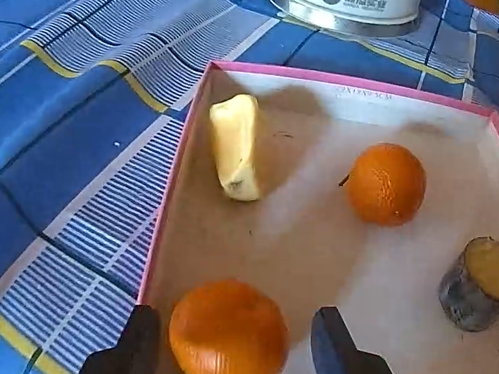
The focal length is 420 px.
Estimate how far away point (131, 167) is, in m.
0.219
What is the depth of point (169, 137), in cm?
23.5
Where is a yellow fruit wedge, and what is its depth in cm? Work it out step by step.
Location: (234, 121)
Edges: (233, 98), (236, 200)
Apparent size = sqrt((236 - 233)**2 + (200 - 98)**2) = 102 px
Real size ~ 5.0 cm
Distance = focal length * real size / apparent size = 420 * 5.0 / 102 = 20.6 cm
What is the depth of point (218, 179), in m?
0.204
